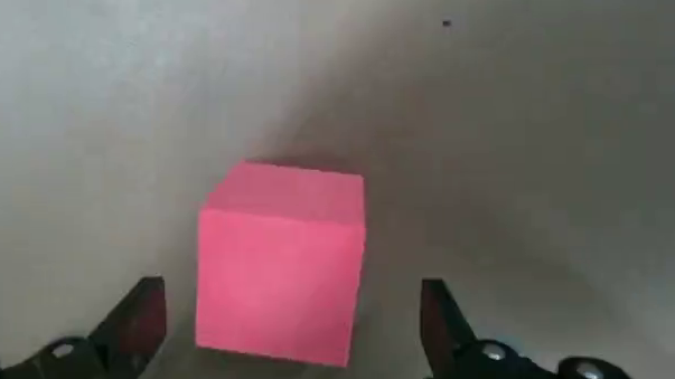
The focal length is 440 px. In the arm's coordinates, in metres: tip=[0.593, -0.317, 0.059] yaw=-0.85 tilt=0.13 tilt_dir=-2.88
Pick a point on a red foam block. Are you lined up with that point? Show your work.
Red foam block: pixel (277, 267)
Going straight down, the gripper lands at: (295, 285)
Offset right in the image ≈ -0.006 m
Offset up in the image ≈ 0.012 m
Image right, in the arm's axes = (cos(yaw), sin(yaw)) = (cos(-0.85), sin(-0.85)) = (0.660, -0.751)
Image up, in the arm's axes = (-sin(yaw), cos(yaw)) = (0.751, 0.660)
Move = offset right * image right + offset up * image up = -0.006 * (0.660, -0.751) + 0.012 * (0.751, 0.660) = (0.005, 0.012) m
Goal = tip + move = (0.593, -0.317) + (0.005, 0.012) = (0.598, -0.305) m
Length of the move = sqrt(0.005^2 + 0.012^2) = 0.013 m
Lined up (within 0.02 m)? 0.013 < 0.02, so yes
